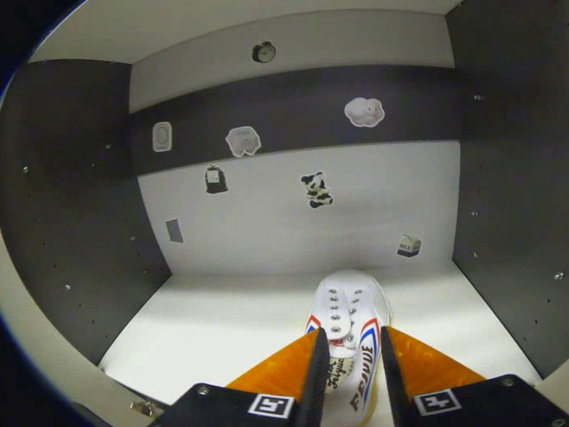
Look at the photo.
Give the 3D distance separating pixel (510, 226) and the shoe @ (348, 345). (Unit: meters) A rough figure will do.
0.21 meters
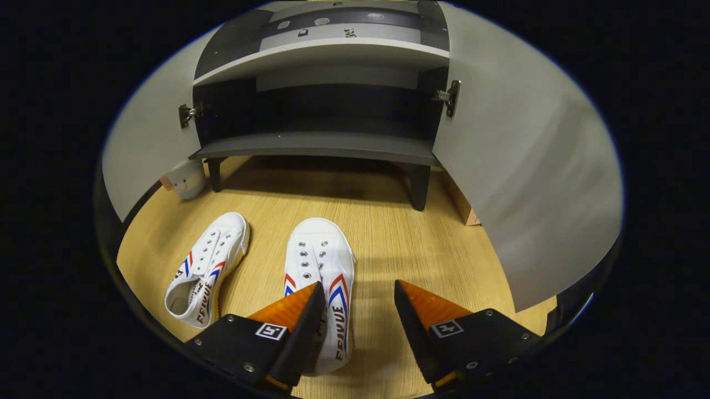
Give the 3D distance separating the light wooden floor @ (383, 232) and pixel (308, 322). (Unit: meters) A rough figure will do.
0.20 meters
